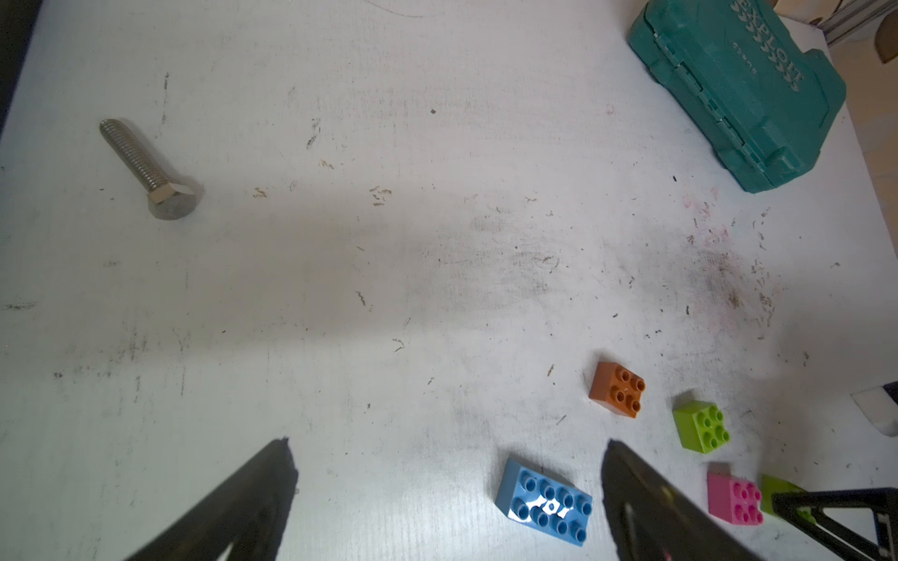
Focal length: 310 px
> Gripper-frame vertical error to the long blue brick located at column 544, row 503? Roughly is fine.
15 centimetres down
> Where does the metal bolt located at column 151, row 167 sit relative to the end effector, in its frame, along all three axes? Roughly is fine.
18 centimetres to the left; 6 centimetres up; 14 centimetres forward
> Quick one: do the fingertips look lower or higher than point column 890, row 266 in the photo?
lower
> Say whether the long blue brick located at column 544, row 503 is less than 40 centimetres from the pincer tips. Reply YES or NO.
YES
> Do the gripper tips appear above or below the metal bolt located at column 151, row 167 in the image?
below
